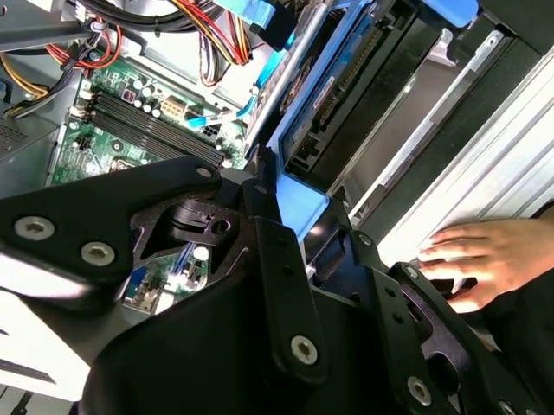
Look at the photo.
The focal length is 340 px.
Report the depth value at point (440, 319). I'd say 102 millimetres.
distance point (174, 320) and point (440, 319) roughly 79 millimetres
Estimate how far from the lens point (248, 354) is. That's 66 millimetres.
Determine whether point (180, 186) is located at a distance greater than 50 millimetres from the camera. Yep.
Say which is nearer to the lens: point (437, 251) or point (174, 320). Point (174, 320) is the nearer one.
Is it the case that point (261, 83) is closer to the camera than point (301, 129)? Nope.
